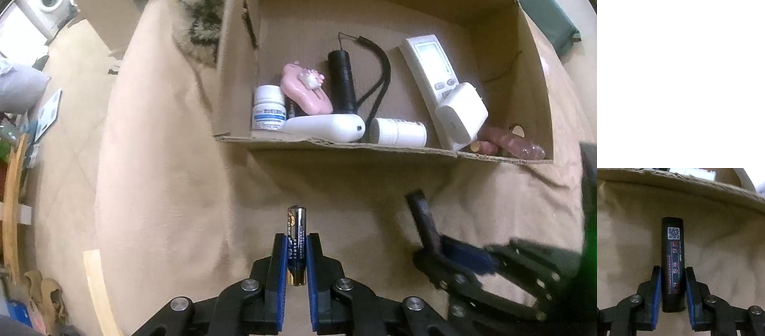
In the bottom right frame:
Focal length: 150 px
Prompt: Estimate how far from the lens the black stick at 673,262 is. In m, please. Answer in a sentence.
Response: Seen from the camera, the black stick at 673,262 lies at a depth of 0.114 m.

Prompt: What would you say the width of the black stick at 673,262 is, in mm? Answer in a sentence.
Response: In reality, the black stick at 673,262 is 19 mm wide.

